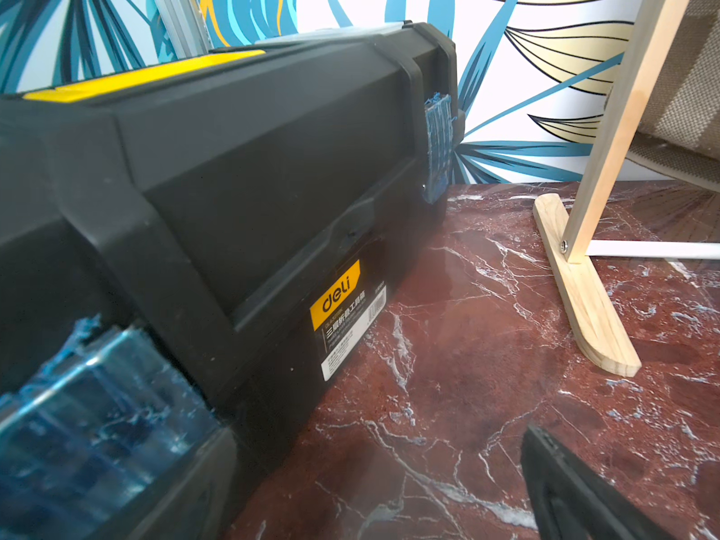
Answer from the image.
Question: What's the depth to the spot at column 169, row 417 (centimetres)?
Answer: 10.2 cm

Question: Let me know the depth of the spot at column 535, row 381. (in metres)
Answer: 0.204 m

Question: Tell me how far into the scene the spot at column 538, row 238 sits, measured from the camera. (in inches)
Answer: 12.3 in

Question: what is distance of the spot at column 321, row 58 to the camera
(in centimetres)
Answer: 15.2 cm

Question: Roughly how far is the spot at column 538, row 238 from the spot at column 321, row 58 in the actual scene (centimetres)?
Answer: 27.4 cm

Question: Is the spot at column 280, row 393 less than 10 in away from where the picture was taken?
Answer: yes

